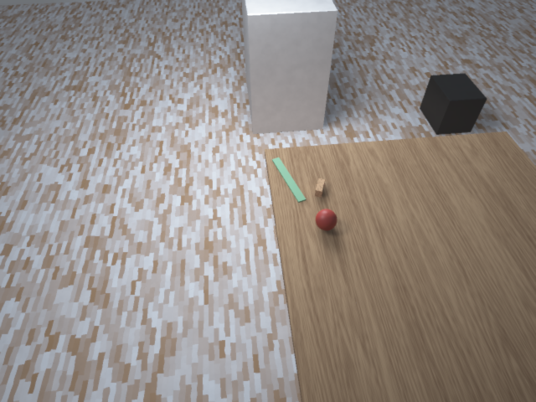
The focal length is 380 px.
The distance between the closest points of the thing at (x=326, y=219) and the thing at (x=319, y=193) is 89 millimeters.
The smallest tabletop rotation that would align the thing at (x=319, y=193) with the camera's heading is 17 degrees.
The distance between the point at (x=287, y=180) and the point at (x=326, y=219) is 247 millimeters.
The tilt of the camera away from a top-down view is 42 degrees.
